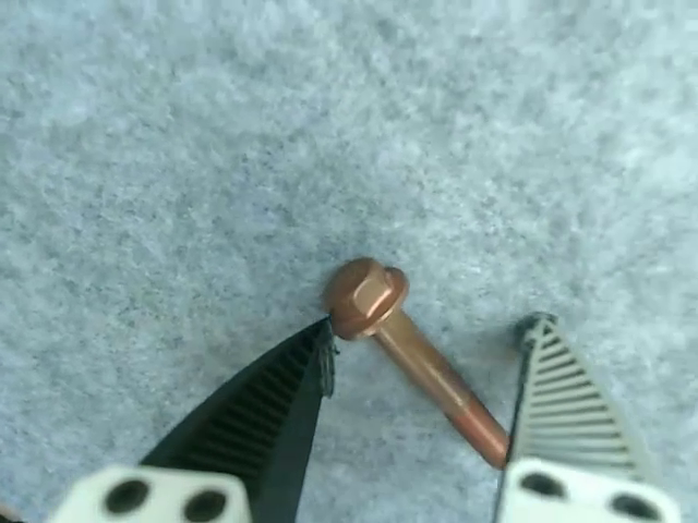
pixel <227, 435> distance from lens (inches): 3.6
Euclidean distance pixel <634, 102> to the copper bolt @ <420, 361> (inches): 2.9
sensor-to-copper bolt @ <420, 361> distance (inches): 4.8
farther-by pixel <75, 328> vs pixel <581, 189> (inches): 1.3
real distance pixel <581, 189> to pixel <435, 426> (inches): 3.0
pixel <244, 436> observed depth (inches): 3.6
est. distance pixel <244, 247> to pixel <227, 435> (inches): 1.8
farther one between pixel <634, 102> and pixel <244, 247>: pixel <244, 247>
